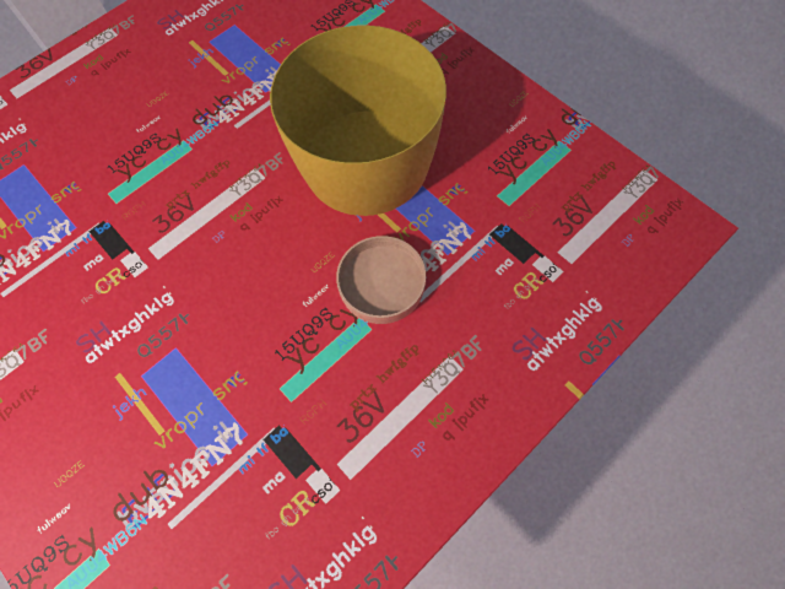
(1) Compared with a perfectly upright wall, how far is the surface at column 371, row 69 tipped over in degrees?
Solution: Roughly 7 degrees
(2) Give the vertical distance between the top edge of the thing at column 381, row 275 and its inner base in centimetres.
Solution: Roughly 2.2 centimeters
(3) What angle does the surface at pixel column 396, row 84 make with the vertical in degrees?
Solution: Roughly 8 degrees
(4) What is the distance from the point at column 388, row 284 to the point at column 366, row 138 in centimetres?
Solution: Roughly 23.4 centimeters
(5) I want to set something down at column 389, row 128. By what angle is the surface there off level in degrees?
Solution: Roughly 0 degrees
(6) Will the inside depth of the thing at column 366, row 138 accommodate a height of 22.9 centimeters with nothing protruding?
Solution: No
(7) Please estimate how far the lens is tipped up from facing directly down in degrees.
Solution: Roughly 23 degrees
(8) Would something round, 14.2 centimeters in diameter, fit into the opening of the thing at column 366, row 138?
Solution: Yes
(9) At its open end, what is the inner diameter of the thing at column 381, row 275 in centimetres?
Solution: Roughly 10.7 centimeters
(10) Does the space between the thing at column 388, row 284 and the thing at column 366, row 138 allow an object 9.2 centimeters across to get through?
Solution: No
